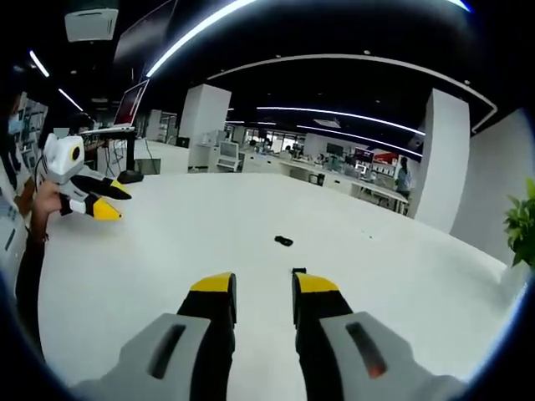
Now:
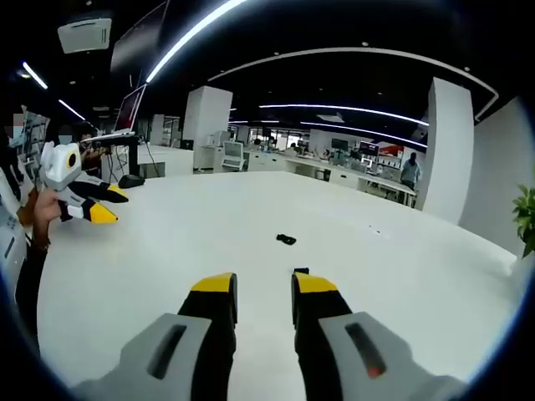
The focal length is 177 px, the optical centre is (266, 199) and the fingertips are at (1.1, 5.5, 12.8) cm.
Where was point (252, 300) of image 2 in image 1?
[251, 300]
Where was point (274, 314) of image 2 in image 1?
[273, 314]
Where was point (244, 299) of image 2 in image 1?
[242, 299]
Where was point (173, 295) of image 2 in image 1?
[170, 295]
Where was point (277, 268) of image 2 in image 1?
[275, 269]
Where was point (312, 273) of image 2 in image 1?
[311, 273]
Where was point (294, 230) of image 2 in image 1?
[291, 232]
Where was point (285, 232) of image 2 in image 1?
[283, 234]
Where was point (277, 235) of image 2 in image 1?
[275, 236]
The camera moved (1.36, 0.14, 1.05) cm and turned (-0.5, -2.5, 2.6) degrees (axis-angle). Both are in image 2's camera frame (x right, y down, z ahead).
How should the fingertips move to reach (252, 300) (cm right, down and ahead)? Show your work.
Match in image 1: (251, 300)
Lens distortion: too large to triangulate
Estimated depth ≈ 15.9 cm
Right of the camera ≈ -1.4 cm
Down from the camera ≈ 10.3 cm
From the fingertips = (right, down, depth) − fingertips = (-1.4, 10.3, 15.9) − (1.1, 5.5, 12.8) = (-2.5, 4.8, 3.1) cm
Between the fingers? no
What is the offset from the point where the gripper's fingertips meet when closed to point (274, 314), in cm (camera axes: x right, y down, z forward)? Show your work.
Match in image 1: (273, 314)
Lens distortion: too large to triangulate
Estimated depth ≈ 14.4 cm
Right of the camera ≈ 0.7 cm
Down from the camera ≈ 11.1 cm
From the fingertips = (right, down, depth) − fingertips = (0.7, 11.1, 14.4) − (1.1, 5.5, 12.8) = (-0.4, 5.6, 1.6) cm
Between the fingers? no
